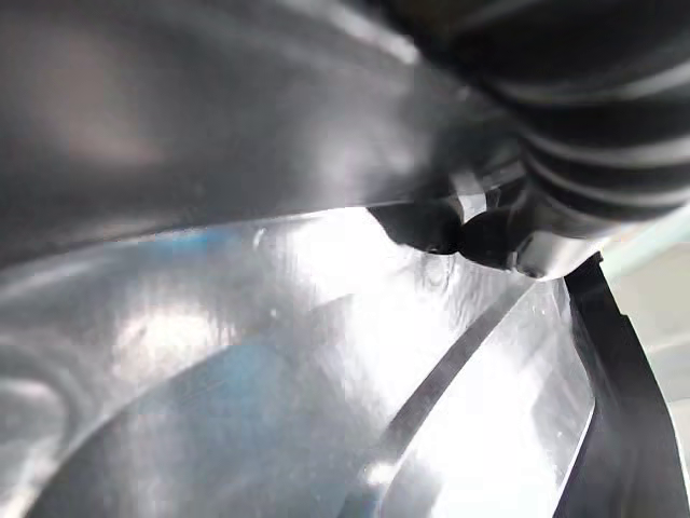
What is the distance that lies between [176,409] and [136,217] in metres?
0.040

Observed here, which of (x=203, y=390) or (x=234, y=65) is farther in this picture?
(x=203, y=390)

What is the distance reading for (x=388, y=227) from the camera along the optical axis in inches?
3.73

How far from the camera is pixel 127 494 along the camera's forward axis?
0.194ft

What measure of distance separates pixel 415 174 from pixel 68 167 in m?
0.065

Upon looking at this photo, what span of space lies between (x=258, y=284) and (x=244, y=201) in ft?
0.072

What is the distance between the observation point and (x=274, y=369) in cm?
8.2

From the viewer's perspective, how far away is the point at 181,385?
0.070 m

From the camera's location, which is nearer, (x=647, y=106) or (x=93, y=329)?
(x=647, y=106)

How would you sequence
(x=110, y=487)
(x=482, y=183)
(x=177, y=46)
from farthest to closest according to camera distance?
1. (x=482, y=183)
2. (x=110, y=487)
3. (x=177, y=46)

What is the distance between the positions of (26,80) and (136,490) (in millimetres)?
67

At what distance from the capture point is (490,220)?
0.088 m

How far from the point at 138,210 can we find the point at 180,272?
0.017 metres

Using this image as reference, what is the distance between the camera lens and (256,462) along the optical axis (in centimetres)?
7.4

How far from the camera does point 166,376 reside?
6.9cm

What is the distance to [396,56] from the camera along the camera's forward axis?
4.2 cm

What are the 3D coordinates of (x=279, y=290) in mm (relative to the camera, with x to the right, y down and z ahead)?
(-20, 6, 85)

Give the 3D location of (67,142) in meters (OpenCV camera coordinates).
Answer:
(-0.037, -0.016, 0.042)

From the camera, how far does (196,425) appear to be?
6.9 centimetres

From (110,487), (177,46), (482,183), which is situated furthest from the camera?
(482,183)

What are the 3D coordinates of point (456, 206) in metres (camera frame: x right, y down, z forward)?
(0.033, -0.020, 0.107)

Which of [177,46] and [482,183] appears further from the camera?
[482,183]

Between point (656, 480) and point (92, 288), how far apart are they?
0.219 meters
